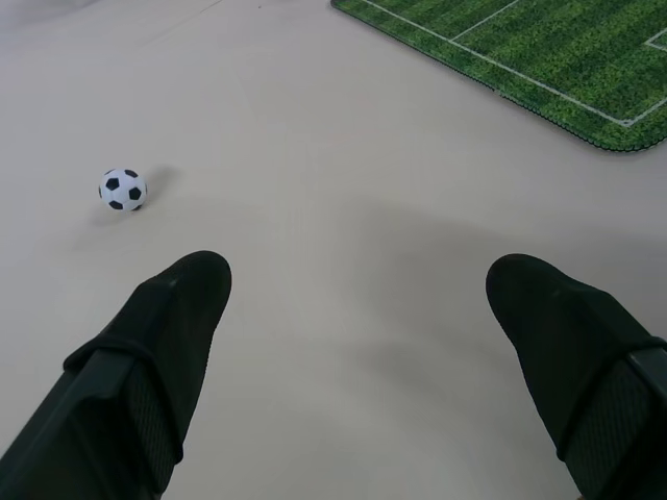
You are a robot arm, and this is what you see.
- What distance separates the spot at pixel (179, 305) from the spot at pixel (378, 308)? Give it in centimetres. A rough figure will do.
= 9
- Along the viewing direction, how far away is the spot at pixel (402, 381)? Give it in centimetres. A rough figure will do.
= 13
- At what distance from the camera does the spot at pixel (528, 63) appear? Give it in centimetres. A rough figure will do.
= 20
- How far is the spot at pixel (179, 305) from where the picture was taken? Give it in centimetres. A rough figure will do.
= 7
